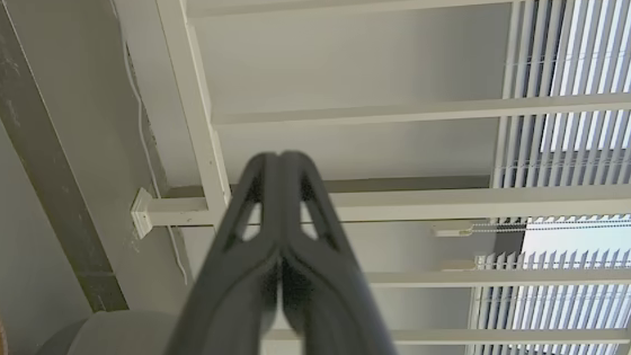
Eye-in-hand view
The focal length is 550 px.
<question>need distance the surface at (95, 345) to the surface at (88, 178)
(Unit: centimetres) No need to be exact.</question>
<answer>26</answer>
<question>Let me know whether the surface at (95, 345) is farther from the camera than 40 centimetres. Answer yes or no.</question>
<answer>yes</answer>
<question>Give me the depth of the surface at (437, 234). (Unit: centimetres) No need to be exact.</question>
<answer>114</answer>
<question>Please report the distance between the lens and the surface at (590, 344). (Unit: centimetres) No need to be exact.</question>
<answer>134</answer>
